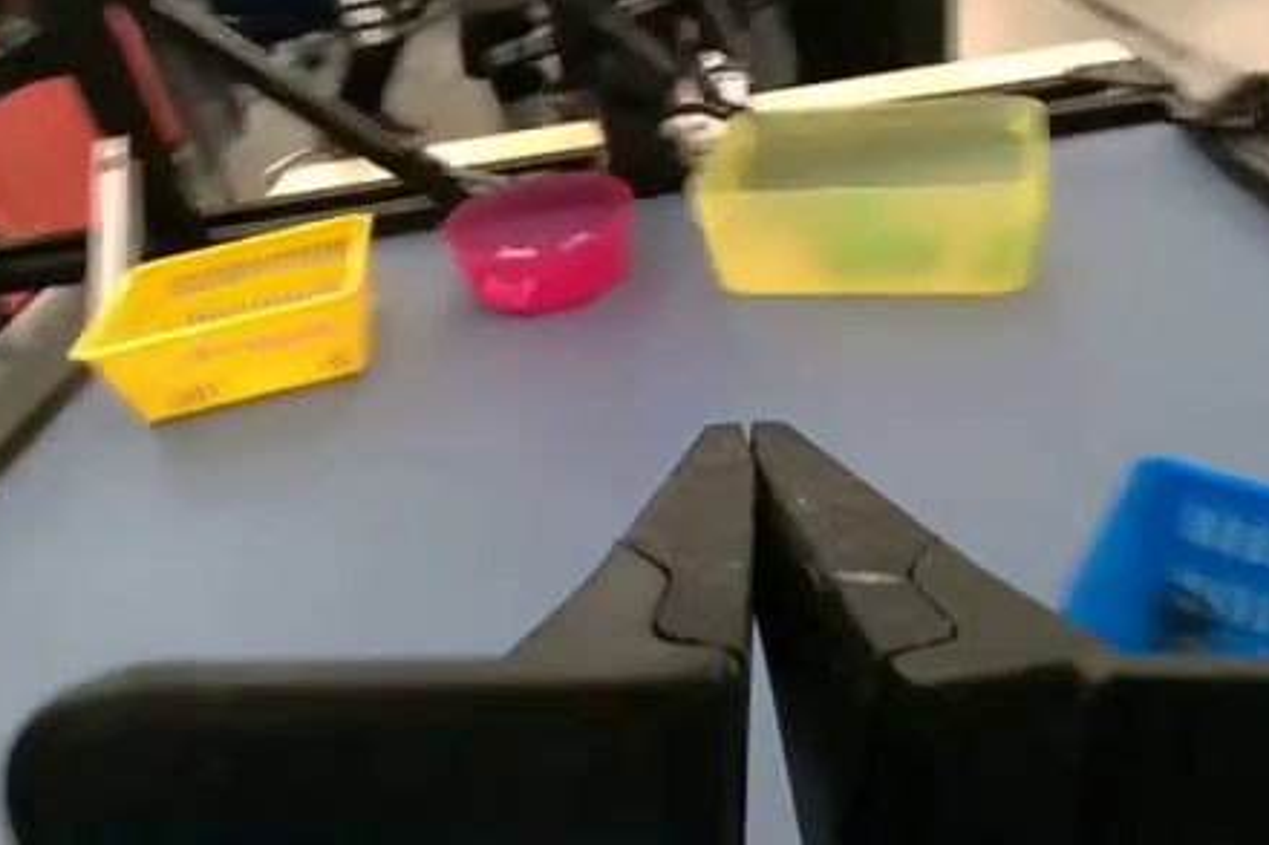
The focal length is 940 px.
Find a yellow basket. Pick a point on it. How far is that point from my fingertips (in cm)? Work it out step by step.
Where the fingertips would meet: at (745, 484), depth ~ 10.9 cm
Yellow basket: at (232, 324), depth ~ 50.7 cm
Forward = object depth - fingertip depth = 50.7 - 10.9 = 39.8 cm
Right of the fingertips ~ -24.0 cm
Down from the fingertips ~ -1.9 cm
Total distance = sqrt(forward**2 + right**2 + down**2) = sqrt(39.8**2 + (-24.0)**2 + (-1.9)**2) = 46.5 cm
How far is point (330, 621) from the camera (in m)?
0.39
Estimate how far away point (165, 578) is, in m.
0.43
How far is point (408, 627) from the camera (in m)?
0.38
